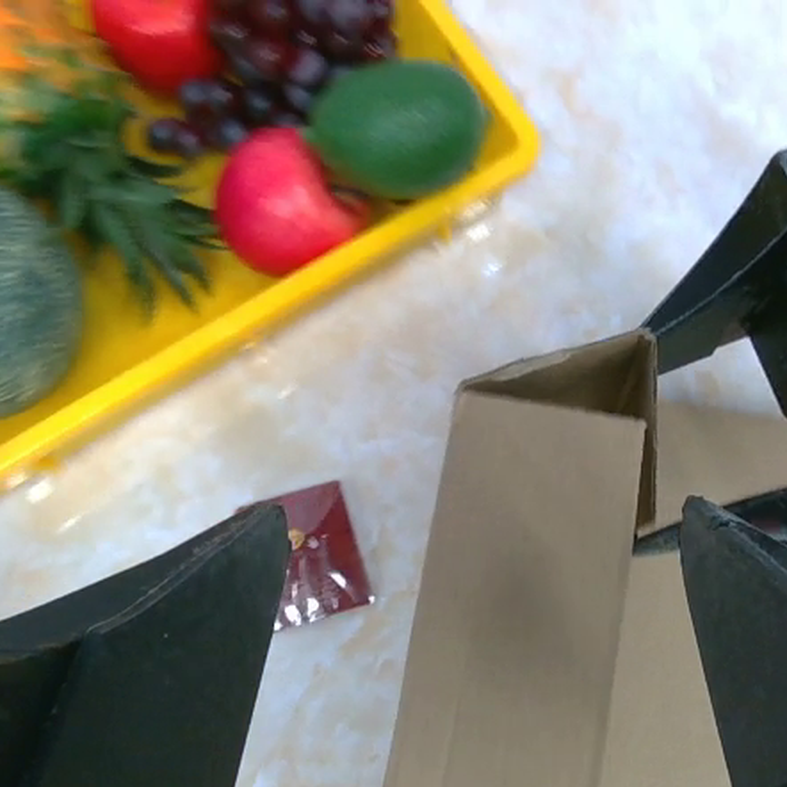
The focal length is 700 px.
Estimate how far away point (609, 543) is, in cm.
20.4
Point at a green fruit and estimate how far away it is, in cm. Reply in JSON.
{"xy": [397, 125], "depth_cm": 31.4}
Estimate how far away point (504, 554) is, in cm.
20.6
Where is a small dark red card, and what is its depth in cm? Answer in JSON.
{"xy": [326, 583], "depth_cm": 37.5}
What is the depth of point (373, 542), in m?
0.384
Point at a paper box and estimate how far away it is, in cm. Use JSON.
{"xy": [556, 729], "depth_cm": 19.8}
